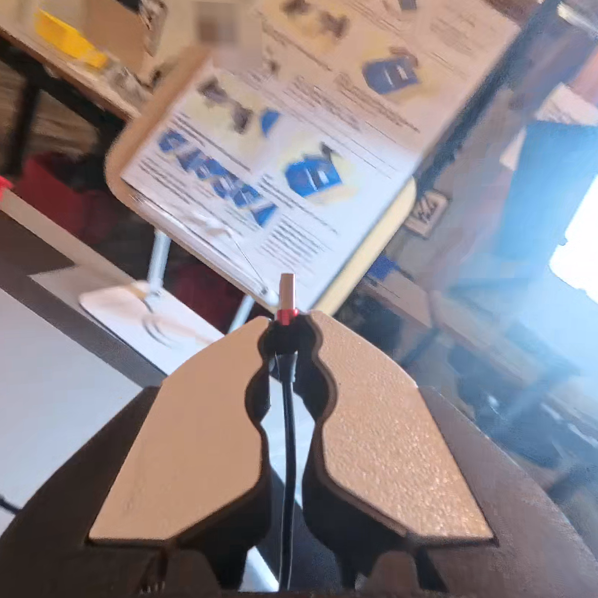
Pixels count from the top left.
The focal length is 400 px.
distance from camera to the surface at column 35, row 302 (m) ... 0.48
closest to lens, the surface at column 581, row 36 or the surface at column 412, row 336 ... surface at column 412, row 336
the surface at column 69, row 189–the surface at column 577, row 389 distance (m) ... 2.15
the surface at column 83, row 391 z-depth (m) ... 0.40
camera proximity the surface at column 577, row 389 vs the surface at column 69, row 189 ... surface at column 577, row 389
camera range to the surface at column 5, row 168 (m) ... 2.34
